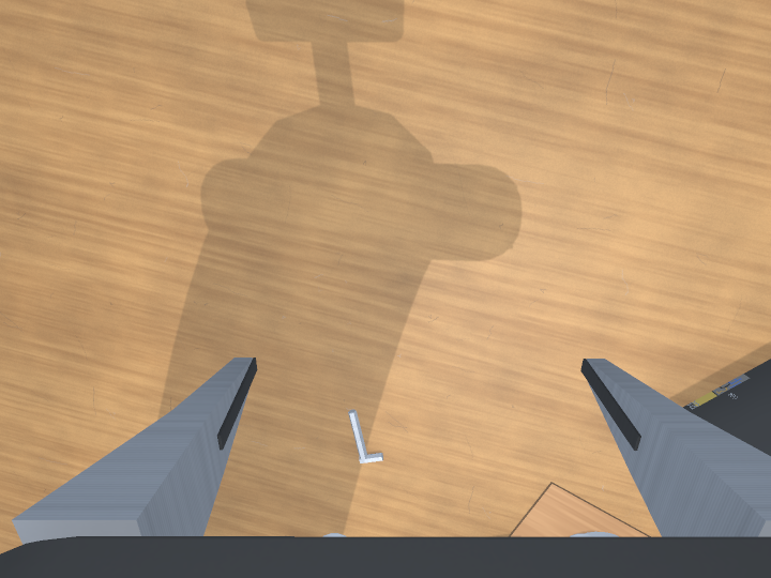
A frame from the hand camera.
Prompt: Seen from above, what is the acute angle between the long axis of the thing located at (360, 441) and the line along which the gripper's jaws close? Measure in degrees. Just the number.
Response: 77

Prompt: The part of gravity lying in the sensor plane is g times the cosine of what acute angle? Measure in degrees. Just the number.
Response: 75

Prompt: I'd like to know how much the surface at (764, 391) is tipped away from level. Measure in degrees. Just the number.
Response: 90

